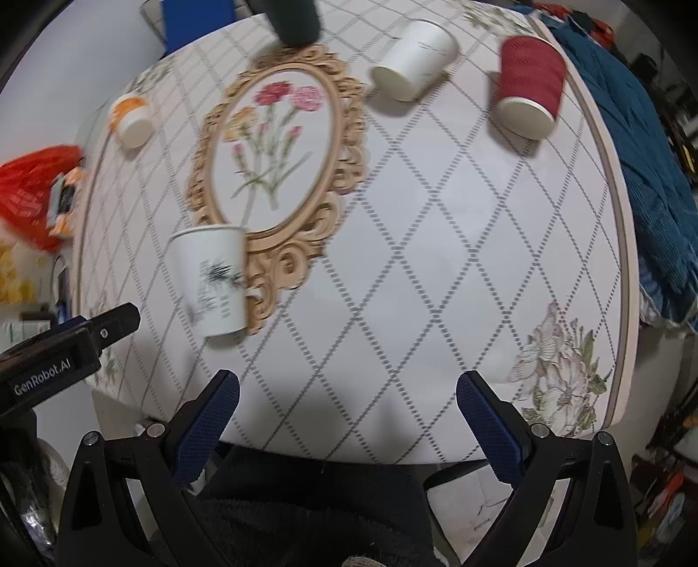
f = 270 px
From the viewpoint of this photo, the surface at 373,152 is 10.4 in away.
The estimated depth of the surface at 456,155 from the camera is 9.9 in.
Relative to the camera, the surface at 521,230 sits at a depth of 9.5 in.
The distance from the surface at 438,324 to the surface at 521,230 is 5.5 in.
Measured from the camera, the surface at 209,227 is 8.9 in away.
